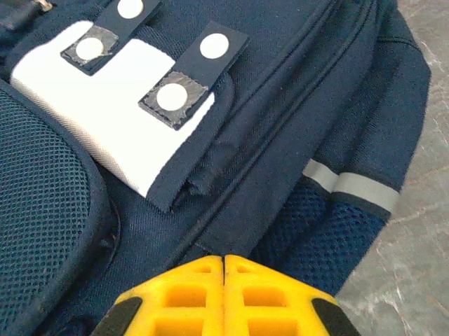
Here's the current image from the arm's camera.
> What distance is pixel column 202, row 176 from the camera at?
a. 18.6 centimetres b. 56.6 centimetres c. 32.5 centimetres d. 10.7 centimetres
d.
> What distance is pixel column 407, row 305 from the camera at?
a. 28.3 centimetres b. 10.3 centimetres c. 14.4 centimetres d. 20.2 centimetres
c.
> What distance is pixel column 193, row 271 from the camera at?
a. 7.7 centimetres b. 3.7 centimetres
a.
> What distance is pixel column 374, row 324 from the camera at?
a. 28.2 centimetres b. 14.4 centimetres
b.
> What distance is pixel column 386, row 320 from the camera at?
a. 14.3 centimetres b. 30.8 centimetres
a.
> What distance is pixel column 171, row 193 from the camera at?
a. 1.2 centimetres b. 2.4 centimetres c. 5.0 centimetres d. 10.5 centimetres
d.
